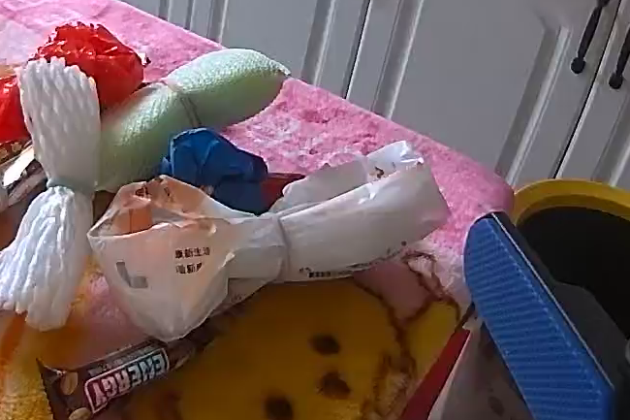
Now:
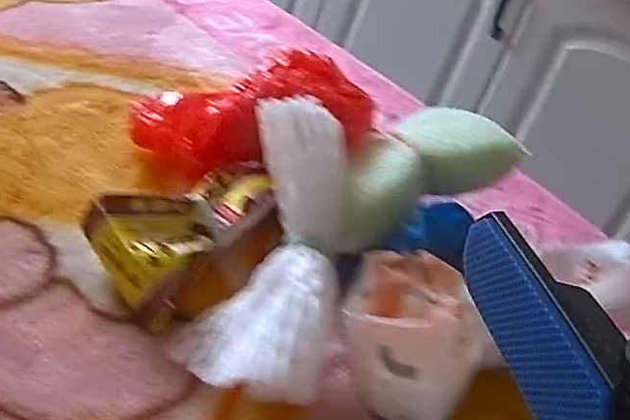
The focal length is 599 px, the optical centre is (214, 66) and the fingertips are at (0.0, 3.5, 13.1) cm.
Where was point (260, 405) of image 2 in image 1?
[39, 333]
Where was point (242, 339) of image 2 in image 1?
[4, 273]
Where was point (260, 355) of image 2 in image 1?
[13, 283]
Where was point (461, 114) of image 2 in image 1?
[231, 53]
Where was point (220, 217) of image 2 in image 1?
[2, 178]
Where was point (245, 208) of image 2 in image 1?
[28, 167]
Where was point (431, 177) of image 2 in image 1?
[194, 111]
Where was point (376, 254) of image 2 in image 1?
[129, 185]
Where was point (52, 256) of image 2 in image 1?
out of view
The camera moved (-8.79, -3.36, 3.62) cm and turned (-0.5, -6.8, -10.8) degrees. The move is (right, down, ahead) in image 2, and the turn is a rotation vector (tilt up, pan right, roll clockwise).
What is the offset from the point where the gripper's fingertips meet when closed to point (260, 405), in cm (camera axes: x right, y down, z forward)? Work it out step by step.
In image 1: (39, 333)
Lens distortion: too large to triangulate
Depth ≈ 21.4 cm
Right of the camera ≈ 1.9 cm
Down from the camera ≈ 13.8 cm
From the fingertips = (right, down, depth) − fingertips = (1.9, 13.8, 21.4) − (0.0, 3.5, 13.1) = (1.9, 10.3, 8.3) cm
Between the fingers? no
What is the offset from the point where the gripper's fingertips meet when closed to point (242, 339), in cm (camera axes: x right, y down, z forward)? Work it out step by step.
In image 1: (4, 273)
Lens distortion: too large to triangulate
Depth ≈ 20.7 cm
Right of the camera ≈ 1.1 cm
Down from the camera ≈ 10.2 cm
From the fingertips = (right, down, depth) − fingertips = (1.1, 10.2, 20.7) − (0.0, 3.5, 13.1) = (1.1, 6.7, 7.6) cm
Between the fingers? no
